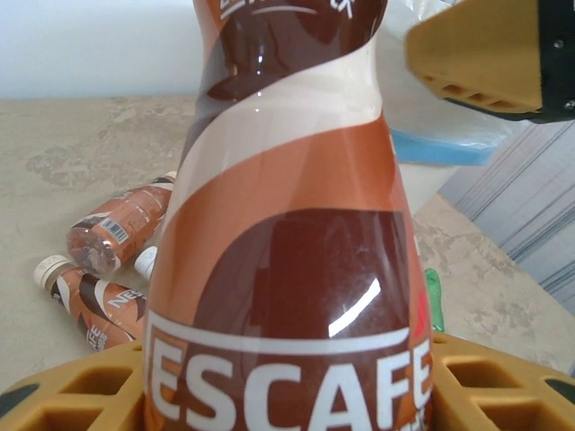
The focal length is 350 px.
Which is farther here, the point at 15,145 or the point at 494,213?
the point at 494,213

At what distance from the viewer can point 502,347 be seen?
47.5cm

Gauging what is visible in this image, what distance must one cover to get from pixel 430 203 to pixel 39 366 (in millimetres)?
636

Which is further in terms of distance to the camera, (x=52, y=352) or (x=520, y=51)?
(x=52, y=352)

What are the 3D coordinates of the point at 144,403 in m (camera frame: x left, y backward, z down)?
(0.026, -0.065, 0.035)

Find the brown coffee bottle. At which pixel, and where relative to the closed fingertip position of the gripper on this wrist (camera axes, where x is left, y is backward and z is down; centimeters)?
(296,269), offset (-0.1, 4.7, -2.7)

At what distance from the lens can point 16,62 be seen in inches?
18.98

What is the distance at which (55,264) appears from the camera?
0.318m

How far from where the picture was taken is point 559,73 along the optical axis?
0.465ft

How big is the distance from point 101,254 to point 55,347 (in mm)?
87

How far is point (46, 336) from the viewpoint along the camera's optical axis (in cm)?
30.5

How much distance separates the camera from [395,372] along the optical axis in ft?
0.157

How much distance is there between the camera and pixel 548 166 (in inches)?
24.27

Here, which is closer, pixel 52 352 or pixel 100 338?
pixel 100 338

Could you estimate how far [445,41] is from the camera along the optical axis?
0.142 meters

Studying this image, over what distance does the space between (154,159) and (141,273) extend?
216 mm

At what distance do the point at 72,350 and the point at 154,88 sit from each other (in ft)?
1.536

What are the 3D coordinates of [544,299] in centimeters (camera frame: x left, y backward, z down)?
(-43.7, -58.2, 14.5)
